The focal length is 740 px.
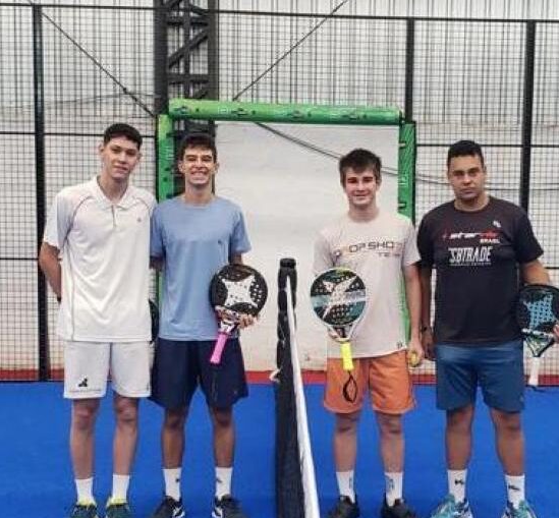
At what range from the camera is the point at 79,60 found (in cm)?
605

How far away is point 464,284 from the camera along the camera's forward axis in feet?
10.3

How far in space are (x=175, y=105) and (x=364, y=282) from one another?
7.50 feet

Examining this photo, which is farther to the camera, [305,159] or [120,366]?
[305,159]

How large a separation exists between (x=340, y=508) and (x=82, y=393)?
4.05 feet

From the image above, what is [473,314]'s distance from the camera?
3.14 meters

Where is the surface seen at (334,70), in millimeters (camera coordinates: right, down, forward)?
(458, -1568, 6157)

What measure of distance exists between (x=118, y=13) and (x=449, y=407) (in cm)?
439

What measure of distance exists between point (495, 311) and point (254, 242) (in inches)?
135

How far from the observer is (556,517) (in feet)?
11.5

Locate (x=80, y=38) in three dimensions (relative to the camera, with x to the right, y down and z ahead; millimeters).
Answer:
(-1613, -1796, 6028)

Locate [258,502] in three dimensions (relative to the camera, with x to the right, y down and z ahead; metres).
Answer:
(-0.10, 1.19, 3.66)

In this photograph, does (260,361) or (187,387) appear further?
(260,361)

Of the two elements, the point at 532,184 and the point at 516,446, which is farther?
the point at 532,184

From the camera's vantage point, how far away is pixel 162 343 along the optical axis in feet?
10.5

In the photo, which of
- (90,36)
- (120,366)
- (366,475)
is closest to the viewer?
(120,366)

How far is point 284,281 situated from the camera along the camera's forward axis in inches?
136

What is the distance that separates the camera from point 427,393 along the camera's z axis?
5.78 meters

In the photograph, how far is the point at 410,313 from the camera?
327 centimetres

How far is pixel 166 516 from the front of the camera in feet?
10.8

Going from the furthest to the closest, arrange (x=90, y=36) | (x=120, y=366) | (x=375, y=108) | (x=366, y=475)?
(x=90, y=36), (x=375, y=108), (x=366, y=475), (x=120, y=366)

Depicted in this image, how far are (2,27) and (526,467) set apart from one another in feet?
16.6

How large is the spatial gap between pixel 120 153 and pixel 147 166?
3.07 metres
